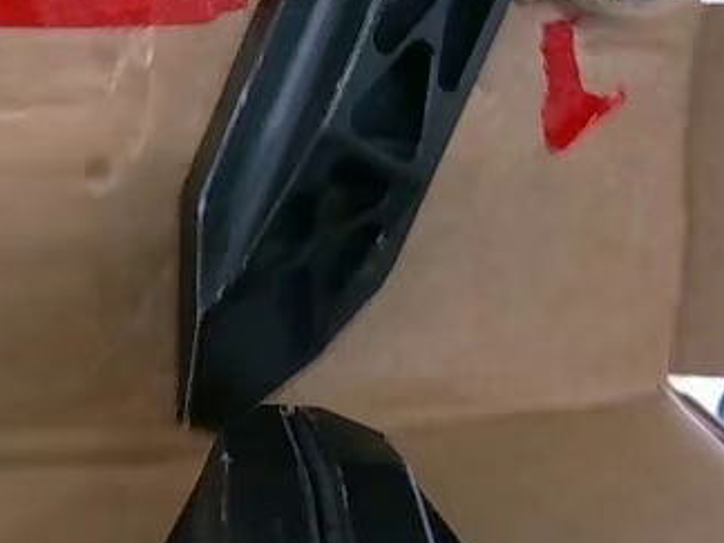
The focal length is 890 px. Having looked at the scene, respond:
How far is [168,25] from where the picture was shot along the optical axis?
0.330 ft

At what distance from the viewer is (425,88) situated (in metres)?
0.102

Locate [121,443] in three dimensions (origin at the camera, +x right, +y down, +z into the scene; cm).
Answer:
(-3.0, 2.1, 10.5)

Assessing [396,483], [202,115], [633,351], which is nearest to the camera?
[396,483]

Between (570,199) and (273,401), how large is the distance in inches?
2.06

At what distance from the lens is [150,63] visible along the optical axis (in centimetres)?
10.1

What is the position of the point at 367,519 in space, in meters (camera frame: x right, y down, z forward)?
(0.000, 0.020, 0.069)

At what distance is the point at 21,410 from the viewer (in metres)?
0.103

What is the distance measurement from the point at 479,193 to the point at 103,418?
0.195 feet

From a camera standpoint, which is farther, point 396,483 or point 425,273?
point 425,273

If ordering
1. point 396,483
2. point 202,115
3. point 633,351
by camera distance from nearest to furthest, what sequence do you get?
point 396,483 < point 202,115 < point 633,351

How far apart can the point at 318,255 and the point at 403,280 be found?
23 millimetres

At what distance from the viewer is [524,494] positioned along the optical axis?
0.119 m

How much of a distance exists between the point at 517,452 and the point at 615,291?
0.031 meters

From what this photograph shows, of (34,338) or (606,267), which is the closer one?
(34,338)

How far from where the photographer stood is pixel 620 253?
0.460 ft

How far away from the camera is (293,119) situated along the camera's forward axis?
9.6cm

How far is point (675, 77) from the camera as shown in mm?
139

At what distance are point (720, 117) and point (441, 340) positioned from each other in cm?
5.4

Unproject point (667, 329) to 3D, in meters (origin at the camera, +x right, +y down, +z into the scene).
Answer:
(0.048, 0.010, 0.147)

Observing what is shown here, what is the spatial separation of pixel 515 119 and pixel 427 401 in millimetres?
41

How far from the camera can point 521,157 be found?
12.9 centimetres
